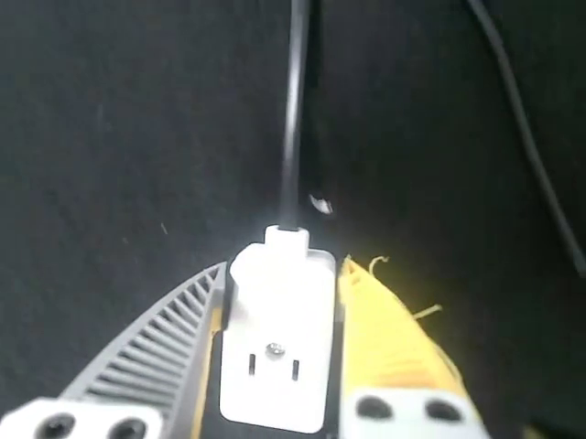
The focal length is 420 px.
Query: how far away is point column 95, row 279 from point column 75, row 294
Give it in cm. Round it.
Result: About 1 cm.
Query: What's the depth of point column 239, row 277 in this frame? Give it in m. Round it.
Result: About 0.12 m.
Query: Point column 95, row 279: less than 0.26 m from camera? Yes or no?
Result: Yes.
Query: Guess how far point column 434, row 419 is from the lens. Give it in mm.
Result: About 74 mm.
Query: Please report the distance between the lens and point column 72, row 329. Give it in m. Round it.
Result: About 0.15 m.
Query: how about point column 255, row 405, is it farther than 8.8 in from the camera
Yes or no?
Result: No.
